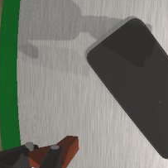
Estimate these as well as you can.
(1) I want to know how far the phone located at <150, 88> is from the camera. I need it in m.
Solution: 0.234 m
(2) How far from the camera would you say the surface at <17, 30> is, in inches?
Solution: 11.0 in
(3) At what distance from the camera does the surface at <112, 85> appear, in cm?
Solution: 24.5 cm
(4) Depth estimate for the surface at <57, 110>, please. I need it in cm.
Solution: 27.7 cm
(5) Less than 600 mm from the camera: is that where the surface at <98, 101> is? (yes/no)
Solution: Yes
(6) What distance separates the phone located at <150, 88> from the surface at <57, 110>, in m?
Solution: 0.108 m
